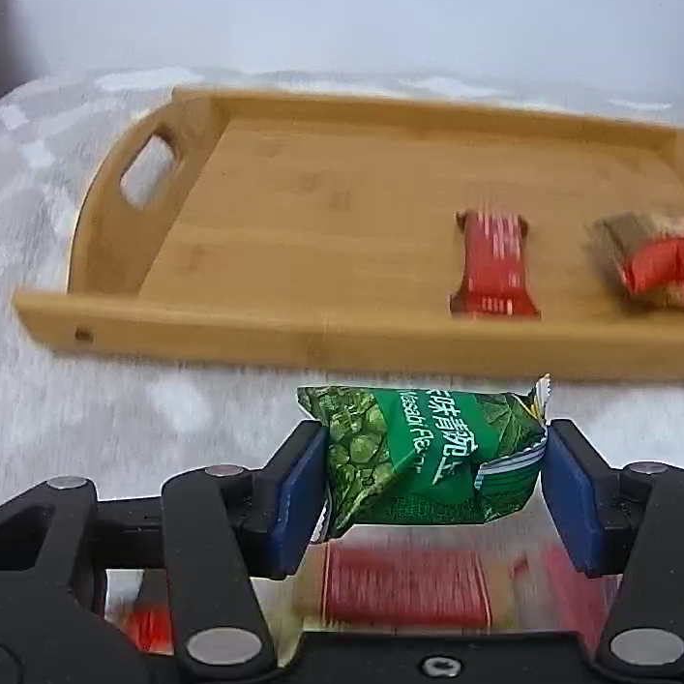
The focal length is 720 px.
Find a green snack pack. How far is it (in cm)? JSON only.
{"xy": [415, 454], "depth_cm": 13.6}
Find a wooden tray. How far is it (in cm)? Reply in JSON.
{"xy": [297, 235], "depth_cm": 34.5}
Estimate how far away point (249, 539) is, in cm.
9.6
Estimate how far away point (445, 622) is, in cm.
18.7
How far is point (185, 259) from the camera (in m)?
0.319
